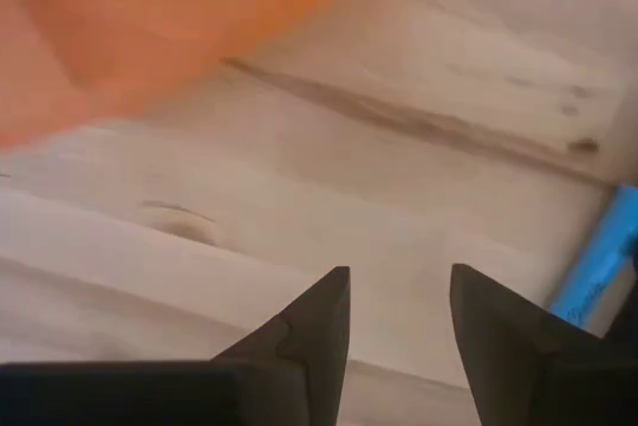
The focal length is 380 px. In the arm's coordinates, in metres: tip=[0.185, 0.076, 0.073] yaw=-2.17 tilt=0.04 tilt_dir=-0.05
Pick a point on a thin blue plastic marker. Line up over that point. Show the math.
Thin blue plastic marker: at (601, 256)
Going straight down, the gripper lands at: (391, 196)
Error right in the picture: about 0.106 m
Error up in the picture: about -0.027 m
Picture right, in the arm's axes = (cos(yaw), sin(yaw)) = (cos(-2.17), sin(-2.17)) = (-0.564, -0.826)
Picture up, in the arm's axes = (-sin(yaw), cos(yaw)) = (0.826, -0.564)
Move = error right * picture right + error up * picture up = 0.106 * (-0.564, -0.826) + (-0.027) * (0.826, -0.564) = (-0.082, -0.072) m
Target = tip + move = (0.185, 0.076) + (-0.082, -0.072) = (0.103, 0.004) m
Length of the move = sqrt((-0.082)^2 + (-0.072)^2) = 0.109 m
Lined up before the move (within 0.02 m)? 0.109 >= 0.02, so no
